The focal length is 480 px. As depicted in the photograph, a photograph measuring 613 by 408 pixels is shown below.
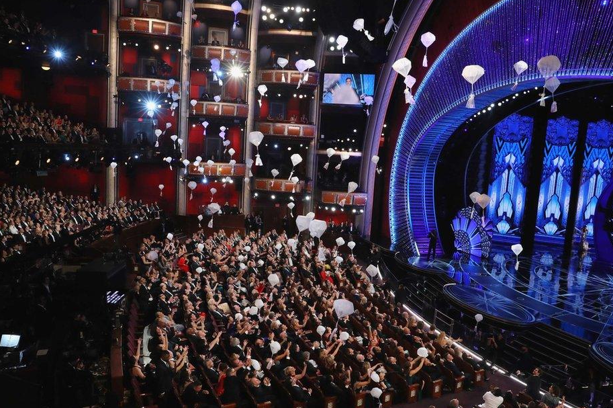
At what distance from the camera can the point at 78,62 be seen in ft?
74.9

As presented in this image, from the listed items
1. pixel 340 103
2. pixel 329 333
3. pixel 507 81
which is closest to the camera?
pixel 329 333

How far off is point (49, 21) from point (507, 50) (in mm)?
22377

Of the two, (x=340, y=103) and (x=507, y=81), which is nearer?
(x=507, y=81)

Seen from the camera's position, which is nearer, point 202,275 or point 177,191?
point 202,275

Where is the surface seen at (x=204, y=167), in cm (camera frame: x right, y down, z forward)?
(-570, -202, 2692)

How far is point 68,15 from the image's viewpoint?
25178 mm

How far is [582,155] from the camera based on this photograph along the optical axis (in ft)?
69.6

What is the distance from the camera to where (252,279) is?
574 inches

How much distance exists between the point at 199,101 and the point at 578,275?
20.2 meters

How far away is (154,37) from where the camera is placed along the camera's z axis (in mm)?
25811

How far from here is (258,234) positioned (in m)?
22.5

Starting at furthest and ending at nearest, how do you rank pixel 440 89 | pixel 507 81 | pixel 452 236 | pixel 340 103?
pixel 340 103
pixel 452 236
pixel 440 89
pixel 507 81

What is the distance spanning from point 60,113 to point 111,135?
9.57ft

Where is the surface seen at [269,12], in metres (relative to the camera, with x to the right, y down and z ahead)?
(-2.17, -11.24, 28.32)

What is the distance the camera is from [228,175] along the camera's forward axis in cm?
2735

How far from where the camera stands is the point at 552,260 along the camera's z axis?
68.9ft

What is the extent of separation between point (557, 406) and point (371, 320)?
5470 millimetres

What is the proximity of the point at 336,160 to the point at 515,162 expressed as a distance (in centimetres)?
982

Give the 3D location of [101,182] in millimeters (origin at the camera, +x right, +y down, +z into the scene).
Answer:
(-11085, -1162, 26068)

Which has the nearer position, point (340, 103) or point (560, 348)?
point (560, 348)

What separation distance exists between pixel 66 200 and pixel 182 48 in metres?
10.6

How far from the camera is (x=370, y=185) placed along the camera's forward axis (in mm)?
25889
